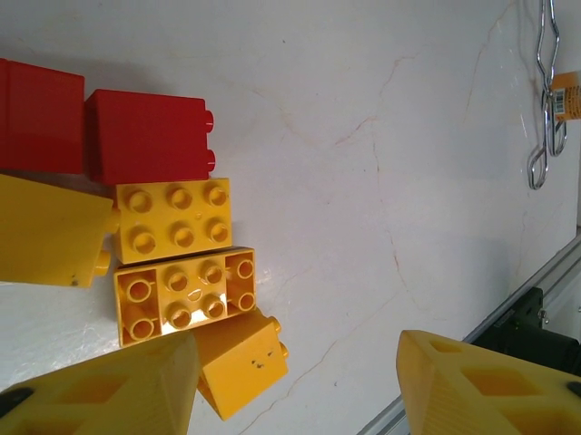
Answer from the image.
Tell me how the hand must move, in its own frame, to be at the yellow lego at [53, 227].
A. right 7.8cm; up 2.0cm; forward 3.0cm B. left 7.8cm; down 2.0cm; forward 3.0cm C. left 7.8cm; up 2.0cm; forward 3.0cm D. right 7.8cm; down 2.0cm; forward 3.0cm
C. left 7.8cm; up 2.0cm; forward 3.0cm
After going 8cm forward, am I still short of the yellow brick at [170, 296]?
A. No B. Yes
A. No
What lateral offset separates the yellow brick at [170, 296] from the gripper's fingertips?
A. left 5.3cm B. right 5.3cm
A. left 5.3cm
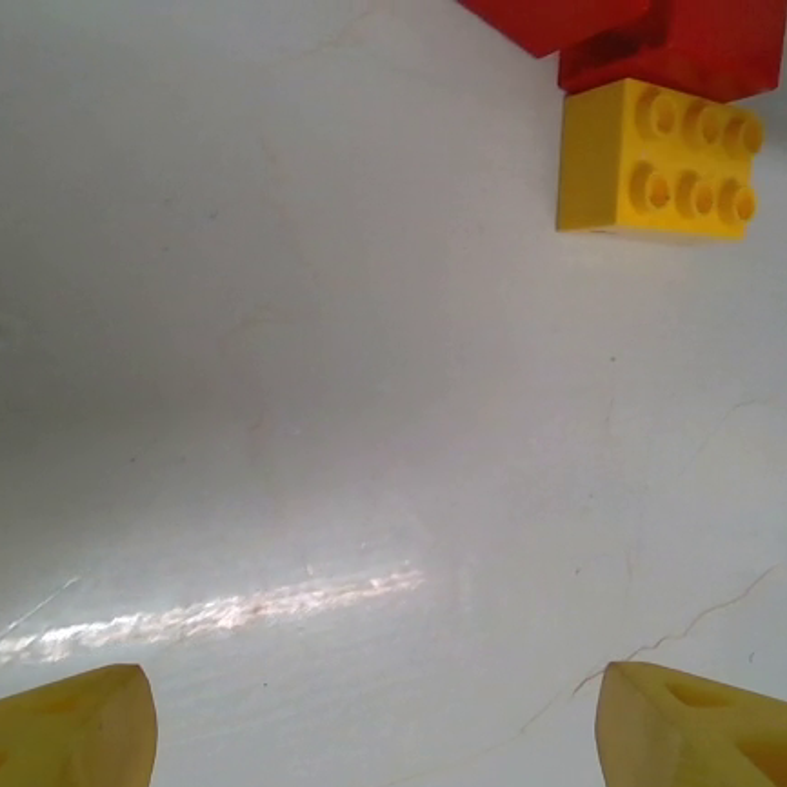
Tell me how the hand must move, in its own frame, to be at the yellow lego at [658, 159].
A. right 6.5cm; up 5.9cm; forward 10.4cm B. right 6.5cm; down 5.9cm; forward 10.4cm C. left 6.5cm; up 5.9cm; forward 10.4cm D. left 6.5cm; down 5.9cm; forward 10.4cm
A. right 6.5cm; up 5.9cm; forward 10.4cm
